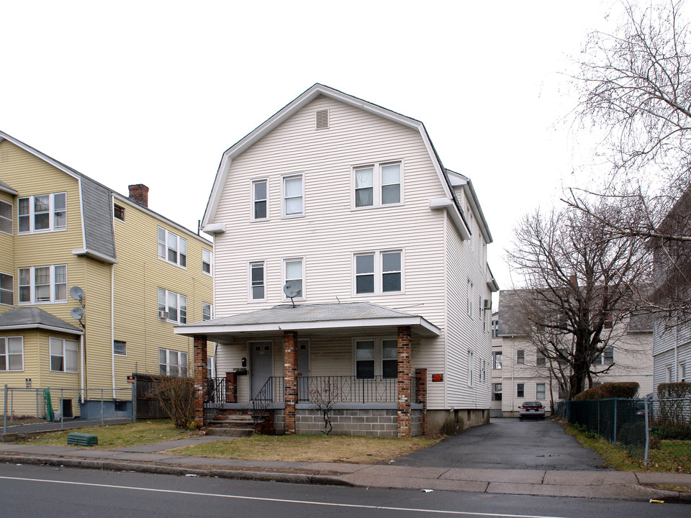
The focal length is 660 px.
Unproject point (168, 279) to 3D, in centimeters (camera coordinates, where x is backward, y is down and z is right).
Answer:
(-3275, 101, -878)

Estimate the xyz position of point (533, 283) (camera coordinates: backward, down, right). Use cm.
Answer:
(-3337, 122, 951)

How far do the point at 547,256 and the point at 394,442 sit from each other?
1683cm

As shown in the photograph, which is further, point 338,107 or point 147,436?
point 338,107

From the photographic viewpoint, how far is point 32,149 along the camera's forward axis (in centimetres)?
2761

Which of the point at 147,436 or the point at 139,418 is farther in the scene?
the point at 139,418

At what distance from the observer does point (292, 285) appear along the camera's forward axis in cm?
2197

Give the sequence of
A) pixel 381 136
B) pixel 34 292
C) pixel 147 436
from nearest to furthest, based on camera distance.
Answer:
pixel 147 436, pixel 381 136, pixel 34 292

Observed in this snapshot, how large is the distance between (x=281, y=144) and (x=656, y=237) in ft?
48.2

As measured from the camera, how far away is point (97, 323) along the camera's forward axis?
2726cm

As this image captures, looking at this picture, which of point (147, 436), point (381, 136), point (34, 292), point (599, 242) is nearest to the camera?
point (599, 242)

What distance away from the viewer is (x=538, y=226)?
32.1 m

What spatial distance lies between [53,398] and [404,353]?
14.8 meters

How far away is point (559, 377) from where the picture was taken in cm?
5142

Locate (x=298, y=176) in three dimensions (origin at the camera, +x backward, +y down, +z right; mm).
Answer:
(-23018, -2874, -1643)

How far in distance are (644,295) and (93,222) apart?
21.7m

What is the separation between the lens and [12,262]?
27724 millimetres

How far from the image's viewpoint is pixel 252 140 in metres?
23.4

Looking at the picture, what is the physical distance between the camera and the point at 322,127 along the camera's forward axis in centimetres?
2279

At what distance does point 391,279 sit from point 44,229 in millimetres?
15297

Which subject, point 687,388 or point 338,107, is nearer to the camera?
point 687,388

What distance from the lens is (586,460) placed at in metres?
13.5

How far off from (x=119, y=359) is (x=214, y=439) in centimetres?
1305
